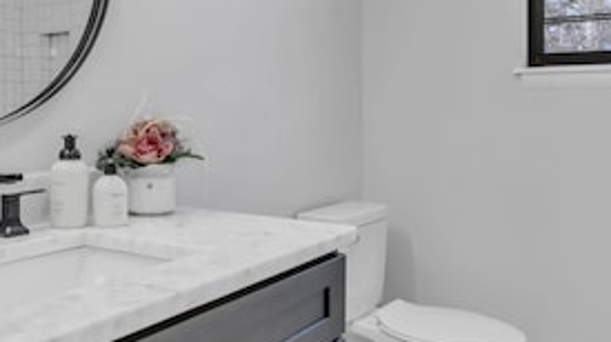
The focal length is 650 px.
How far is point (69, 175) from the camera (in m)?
1.344
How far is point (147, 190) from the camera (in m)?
1.521
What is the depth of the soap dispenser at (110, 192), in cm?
135.9
